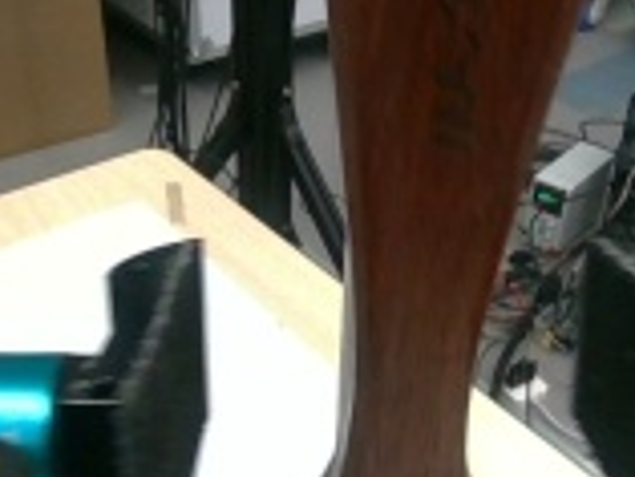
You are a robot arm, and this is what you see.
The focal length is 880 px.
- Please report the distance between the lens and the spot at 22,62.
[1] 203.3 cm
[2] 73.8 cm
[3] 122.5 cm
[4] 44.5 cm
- 1
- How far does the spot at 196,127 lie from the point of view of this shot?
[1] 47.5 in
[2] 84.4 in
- 2
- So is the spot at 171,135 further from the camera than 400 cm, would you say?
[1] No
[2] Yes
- 1
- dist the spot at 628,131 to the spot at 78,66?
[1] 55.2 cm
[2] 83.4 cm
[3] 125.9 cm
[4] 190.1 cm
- 3
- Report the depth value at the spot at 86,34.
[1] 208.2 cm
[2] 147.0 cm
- 1
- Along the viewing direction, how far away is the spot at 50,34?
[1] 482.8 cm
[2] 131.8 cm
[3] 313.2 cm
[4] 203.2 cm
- 4
